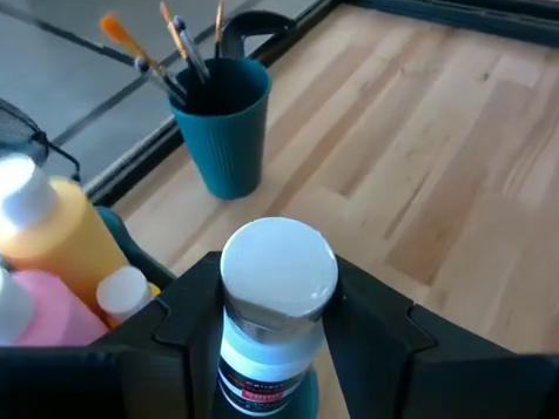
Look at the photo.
Looking from the camera, on which side of the tall yellow squeeze bottle @ [51, 236] would you find the teal cup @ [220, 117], left or right?
A. right
B. left
-> A
Of the teal cup or the tall yellow squeeze bottle @ [51, 236], which would a right-moving sweep hit last?
A. the tall yellow squeeze bottle
B. the teal cup
-> B
Considering only the tall yellow squeeze bottle @ [51, 236] and the teal cup, is the teal cup in the background or the foreground?
A. the foreground
B. the background
-> B
To bring the camera into contact with one of the teal cup or the tall yellow squeeze bottle @ [51, 236], which needs more travel?
A. the teal cup
B. the tall yellow squeeze bottle
-> A
